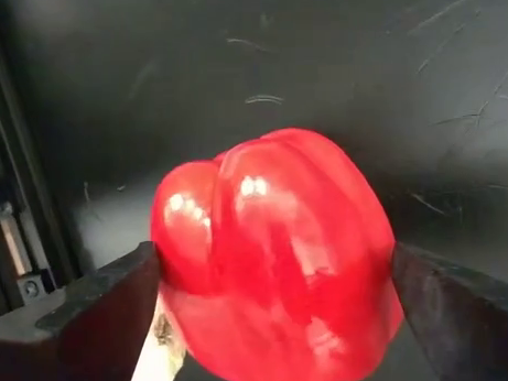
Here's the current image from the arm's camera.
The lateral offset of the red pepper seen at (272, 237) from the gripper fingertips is 3 millimeters left.
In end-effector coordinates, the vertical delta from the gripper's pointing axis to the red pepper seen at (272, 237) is 13 millimeters up.
